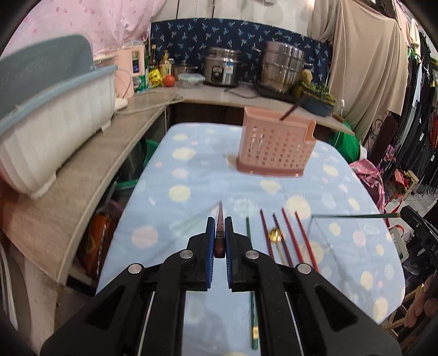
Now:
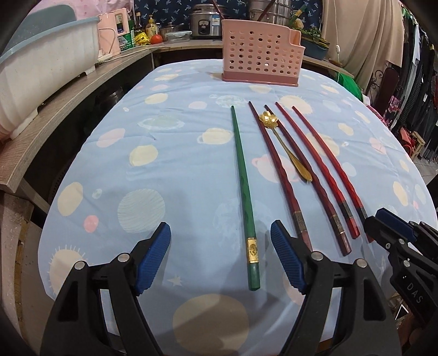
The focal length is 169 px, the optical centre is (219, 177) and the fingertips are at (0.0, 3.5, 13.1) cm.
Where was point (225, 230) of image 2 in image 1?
[240, 321]
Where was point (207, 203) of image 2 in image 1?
[230, 307]
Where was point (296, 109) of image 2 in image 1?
[297, 215]
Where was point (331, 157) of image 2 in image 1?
[314, 265]
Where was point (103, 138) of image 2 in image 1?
[137, 235]
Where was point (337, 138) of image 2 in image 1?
[325, 242]
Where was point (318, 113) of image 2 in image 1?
[315, 214]
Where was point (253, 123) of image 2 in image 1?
[262, 236]
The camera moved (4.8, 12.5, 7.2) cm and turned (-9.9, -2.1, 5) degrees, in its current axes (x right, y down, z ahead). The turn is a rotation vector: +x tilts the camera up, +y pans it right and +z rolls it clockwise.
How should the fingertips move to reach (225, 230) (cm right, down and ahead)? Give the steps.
Same point in image 1: (240, 321)
Lens distortion: too large to triangulate
Depth ≈ 12.9 cm
Right of the camera = (x - centre x) × depth / focal length = (225 - 219) × 12.9 / 169 = 0.5 cm
Down from the camera = (y - centre y) × depth / focal length = (230 - 177) × 12.9 / 169 = 4.0 cm
From the fingertips = (right, down, depth) - fingertips = (0.5, 4.0, 12.9) - (0.0, 3.5, 13.1) = (0.5, 0.5, -0.2) cm
If I closed now, would that point be between the fingertips? yes
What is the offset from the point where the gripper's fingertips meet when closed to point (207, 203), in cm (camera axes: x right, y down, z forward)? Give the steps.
Same point in image 1: (230, 307)
Lens distortion: too large to triangulate
Depth ≈ 14.3 cm
Right of the camera = (x - centre x) × depth / focal length = (207 - 219) × 14.3 / 169 = -1.0 cm
Down from the camera = (y - centre y) × depth / focal length = (203 - 177) × 14.3 / 169 = 2.2 cm
From the fingertips = (right, down, depth) - fingertips = (-1.0, 2.2, 14.3) - (0.0, 3.5, 13.1) = (-1.0, -1.3, 1.2) cm
If I closed now, would that point be between the fingertips? no
